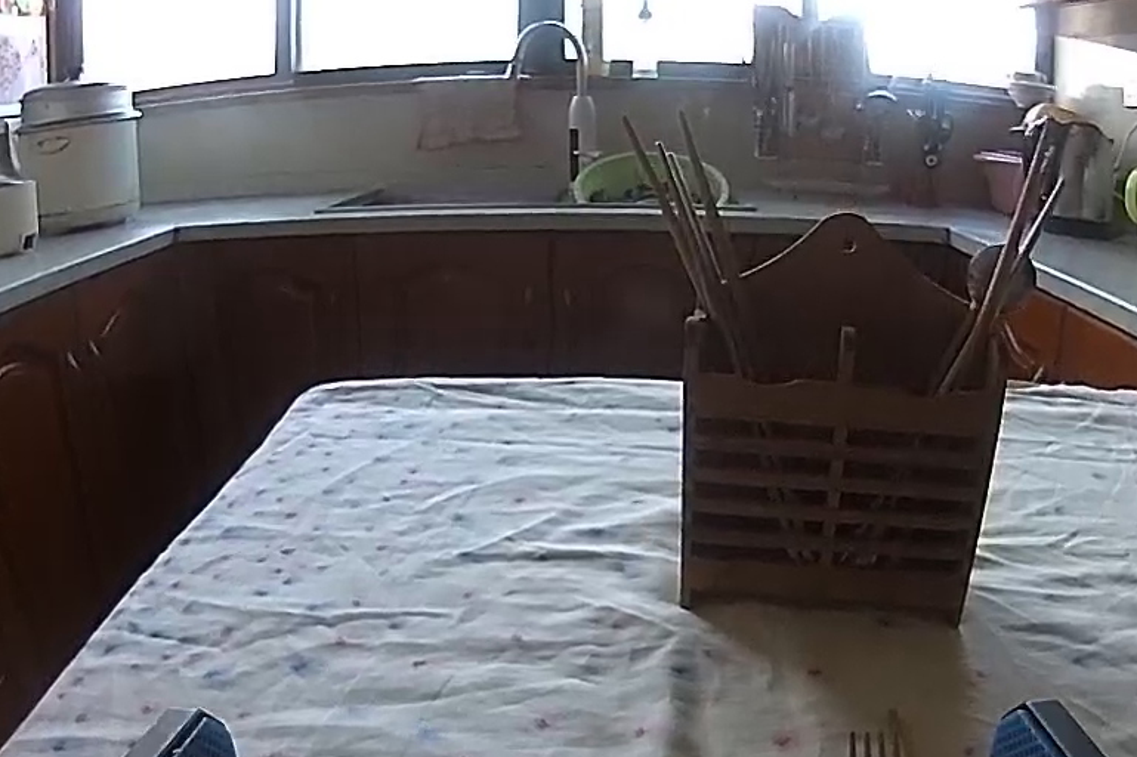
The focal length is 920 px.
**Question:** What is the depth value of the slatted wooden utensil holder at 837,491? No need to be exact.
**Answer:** That's 41 centimetres.

